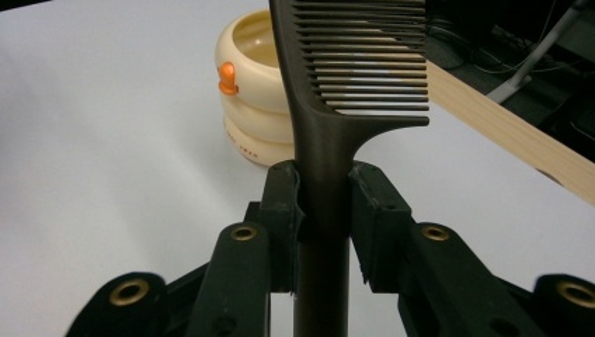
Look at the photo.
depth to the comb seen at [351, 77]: 10 centimetres
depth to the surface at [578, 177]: 32 centimetres
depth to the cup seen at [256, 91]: 20 centimetres
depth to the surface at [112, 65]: 33 centimetres
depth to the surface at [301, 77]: 10 centimetres
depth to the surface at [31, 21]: 36 centimetres
